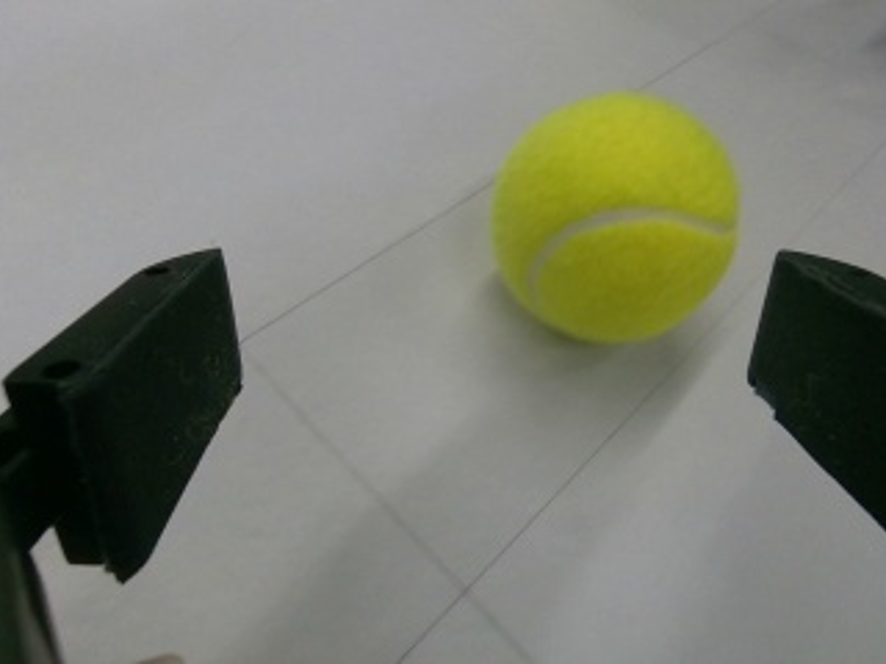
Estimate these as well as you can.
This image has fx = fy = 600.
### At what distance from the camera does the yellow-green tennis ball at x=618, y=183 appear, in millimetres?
136 mm

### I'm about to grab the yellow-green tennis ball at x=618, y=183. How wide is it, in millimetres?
59 mm

